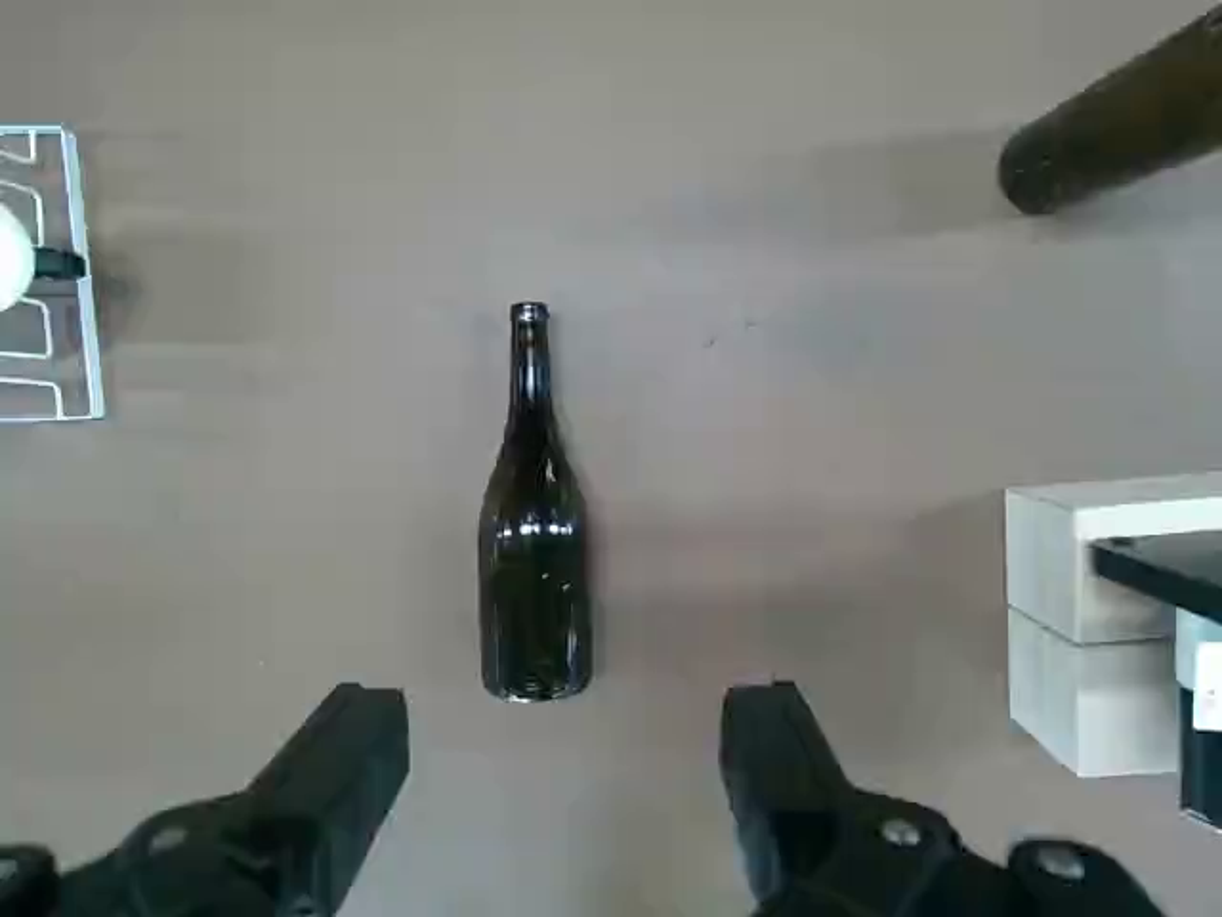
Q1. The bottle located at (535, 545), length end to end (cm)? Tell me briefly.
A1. The span of the bottle located at (535, 545) along its longest direction is 29.6cm.

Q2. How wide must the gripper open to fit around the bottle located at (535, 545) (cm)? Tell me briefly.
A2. Side to side, the width of the bottle located at (535, 545) is about 7.6cm.

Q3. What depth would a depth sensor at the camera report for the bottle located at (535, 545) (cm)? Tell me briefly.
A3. The bottle located at (535, 545) is at a depth of 53.9cm.

